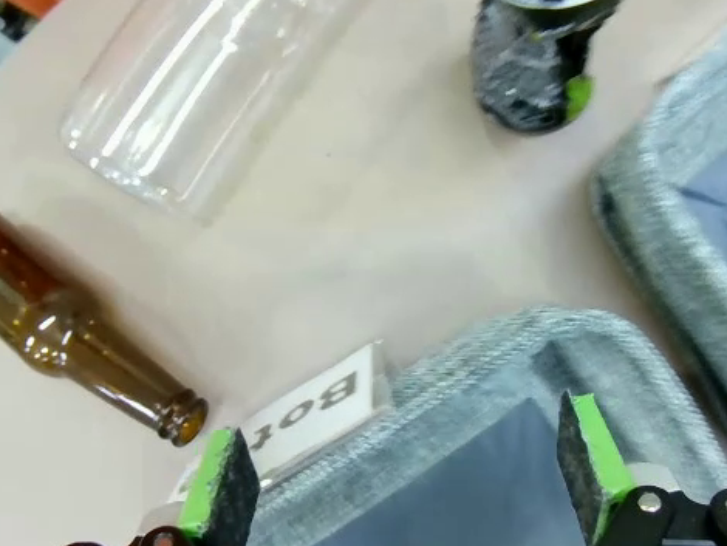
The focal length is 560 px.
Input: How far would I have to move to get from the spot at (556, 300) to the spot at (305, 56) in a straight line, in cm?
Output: 18
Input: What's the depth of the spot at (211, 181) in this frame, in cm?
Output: 28
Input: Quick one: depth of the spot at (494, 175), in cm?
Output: 26
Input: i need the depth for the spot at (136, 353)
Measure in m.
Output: 0.25
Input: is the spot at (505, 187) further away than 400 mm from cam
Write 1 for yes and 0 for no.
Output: 0
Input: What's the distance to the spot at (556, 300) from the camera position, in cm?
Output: 25
